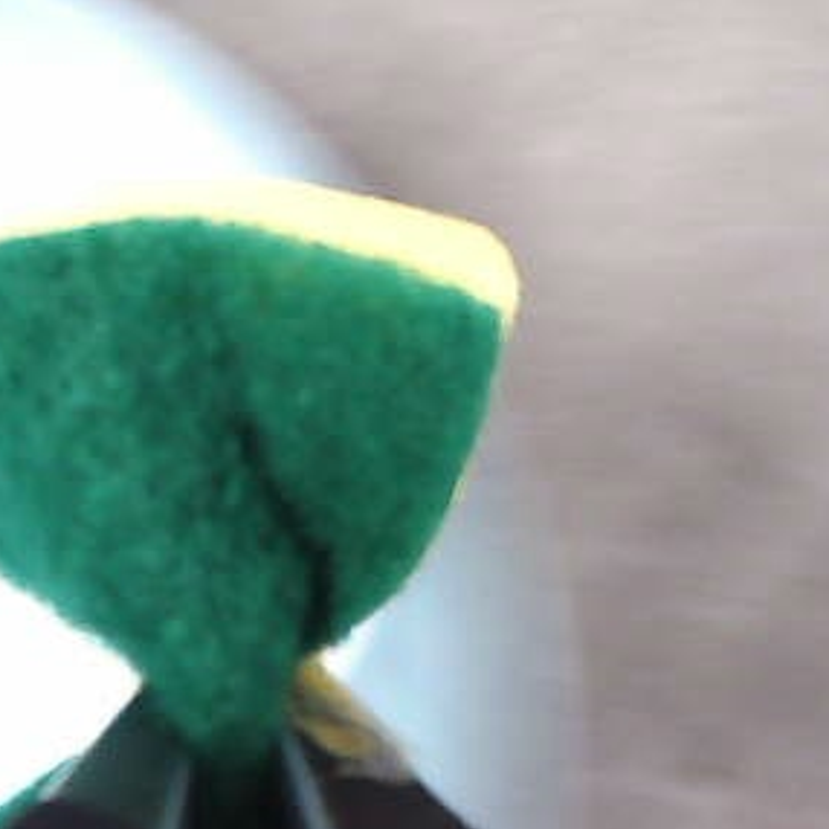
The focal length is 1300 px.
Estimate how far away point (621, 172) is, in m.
0.27
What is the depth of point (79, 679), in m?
0.23
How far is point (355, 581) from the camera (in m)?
0.11
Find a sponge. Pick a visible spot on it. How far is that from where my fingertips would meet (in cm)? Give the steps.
Where the fingertips would meet: at (233, 683), depth ≈ 13.4 cm
Sponge: at (195, 404), depth ≈ 9.7 cm
Forward = object depth − fingertip depth = 9.7 − 13.4 = -3.7 cm
Right of the fingertips ≈ -0.3 cm
Down from the fingertips ≈ -2.8 cm
Straight-line distance = √(forward² + right² + down²) = √((-3.7)² + (-0.3)² + (-2.8)²) = 4.6 cm
